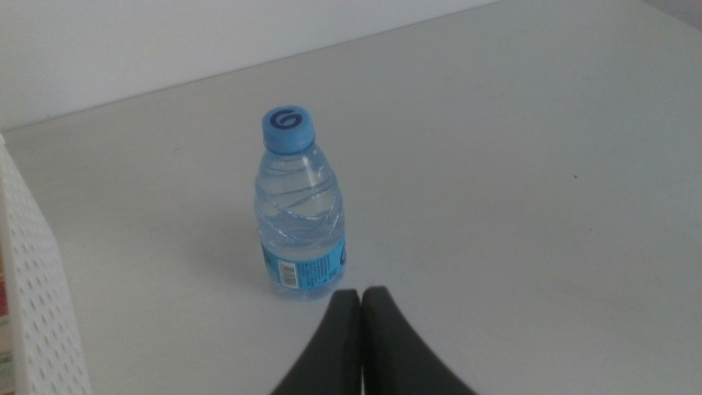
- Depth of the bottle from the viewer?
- approx. 33.0 centimetres
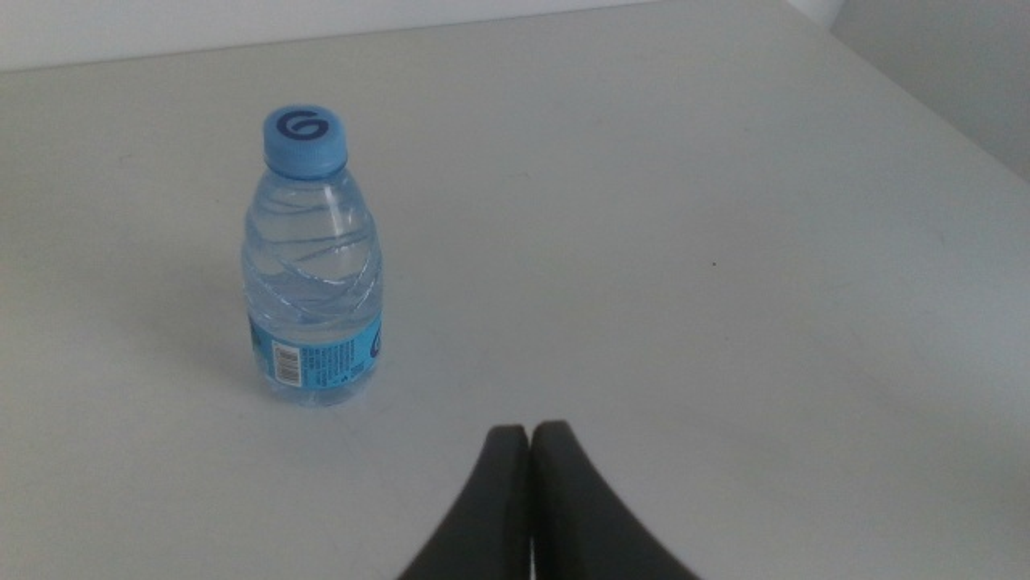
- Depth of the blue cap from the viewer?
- approx. 27.2 centimetres
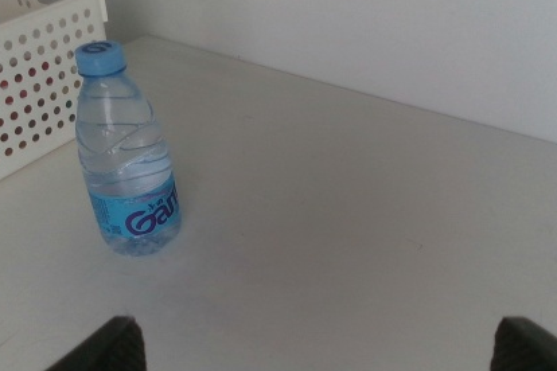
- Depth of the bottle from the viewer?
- approx. 43.1 centimetres
